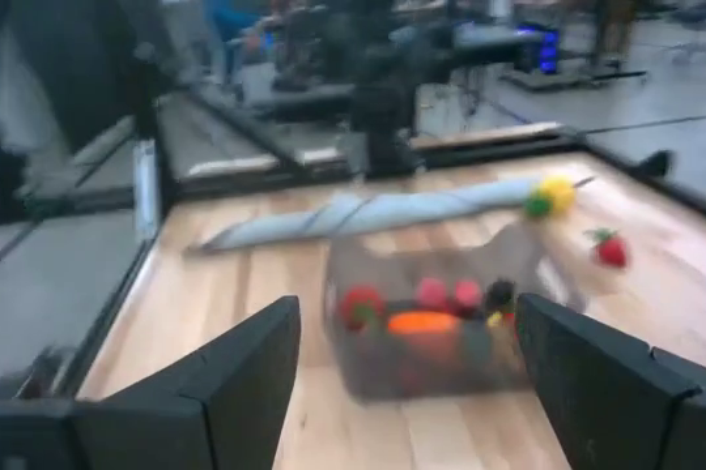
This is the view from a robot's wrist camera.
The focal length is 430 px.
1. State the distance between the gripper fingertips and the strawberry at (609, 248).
approx 43.9 cm
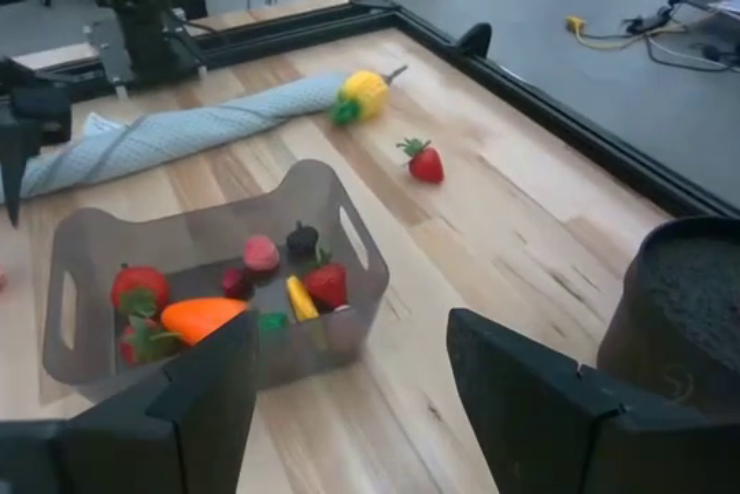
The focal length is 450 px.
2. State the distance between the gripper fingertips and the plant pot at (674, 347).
approx 22.1 cm
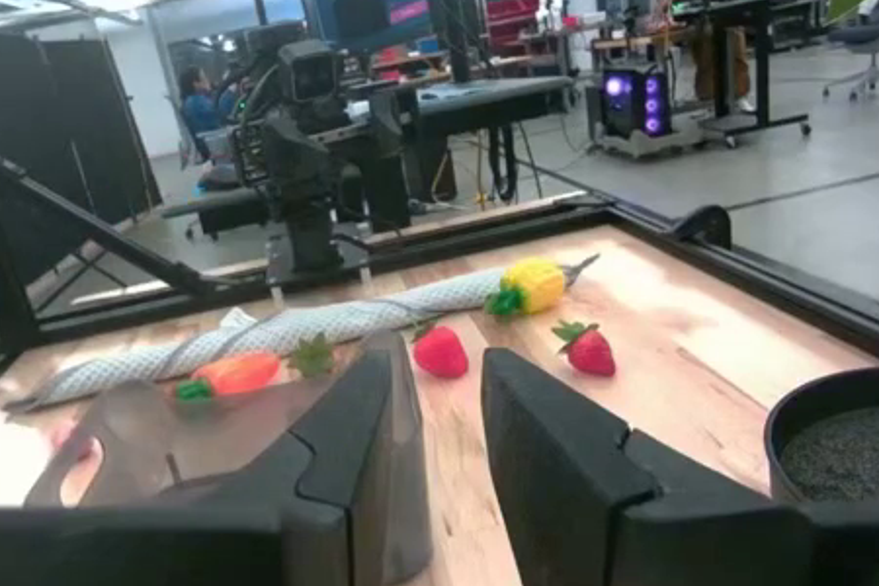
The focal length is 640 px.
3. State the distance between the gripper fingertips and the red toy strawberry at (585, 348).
approx 38.1 cm
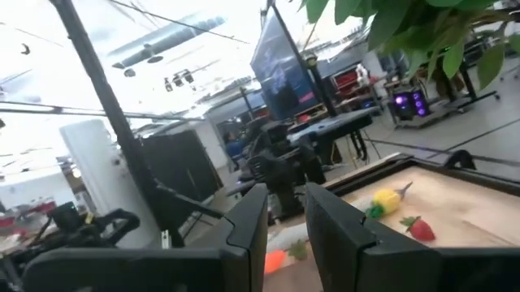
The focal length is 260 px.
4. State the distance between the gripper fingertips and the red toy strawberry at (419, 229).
approx 41.5 cm
